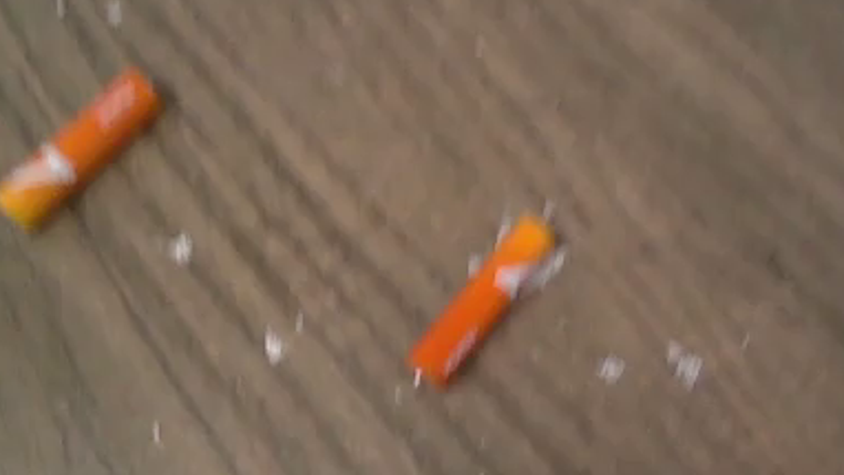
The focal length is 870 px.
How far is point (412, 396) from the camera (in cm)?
18.7
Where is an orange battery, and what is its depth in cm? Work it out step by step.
Location: (124, 109)
Edge pixels: (8, 215), (151, 86)
Span in the image = √((151 − 8)² + (215 − 86)²) = 193 px
True span ≈ 4.3 cm
Distance = focal length × true span ÷ span in the image = 870 × 4.3 ÷ 193 = 19.4 cm
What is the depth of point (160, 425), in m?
0.18
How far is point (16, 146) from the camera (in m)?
0.20
